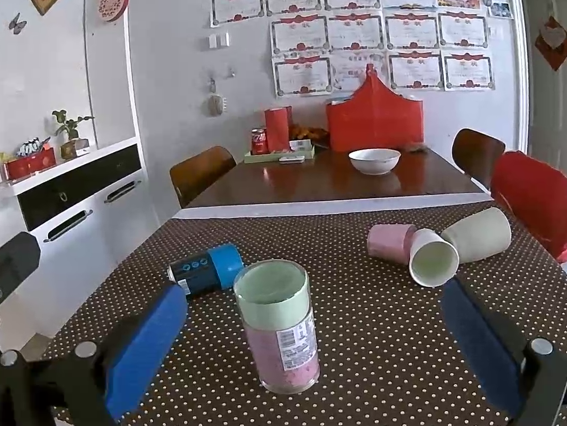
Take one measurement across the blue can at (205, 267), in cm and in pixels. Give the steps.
Real size ≈ 6.2 cm
Opposite edges: (200, 252), (214, 291)
Apparent size = √((214 - 200)² + (291 - 252)²) = 41 px
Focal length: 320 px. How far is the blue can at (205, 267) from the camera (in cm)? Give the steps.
Depth = focal length · real size / apparent size = 320 · 6.2 / 41 = 48.4 cm
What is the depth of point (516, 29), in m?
1.283
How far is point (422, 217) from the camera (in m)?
0.681
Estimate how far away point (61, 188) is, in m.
1.048
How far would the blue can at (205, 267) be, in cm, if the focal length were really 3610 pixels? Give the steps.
Depth = focal length · real size / apparent size = 3610 · 6.2 / 41 = 545.9 cm
